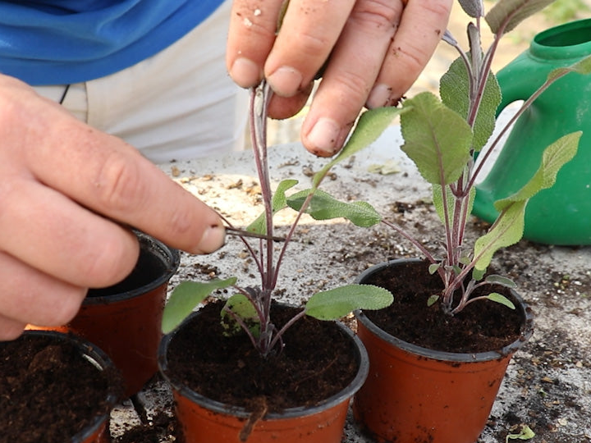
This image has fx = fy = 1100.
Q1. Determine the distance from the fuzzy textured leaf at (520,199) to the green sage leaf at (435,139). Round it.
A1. approximately 3 in

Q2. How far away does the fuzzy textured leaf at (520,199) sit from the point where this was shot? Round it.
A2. approximately 24 in

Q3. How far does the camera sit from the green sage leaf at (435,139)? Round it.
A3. approximately 22 in

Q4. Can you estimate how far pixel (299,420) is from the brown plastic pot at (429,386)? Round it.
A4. approximately 4 in

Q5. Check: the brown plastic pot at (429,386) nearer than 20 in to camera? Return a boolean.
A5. false

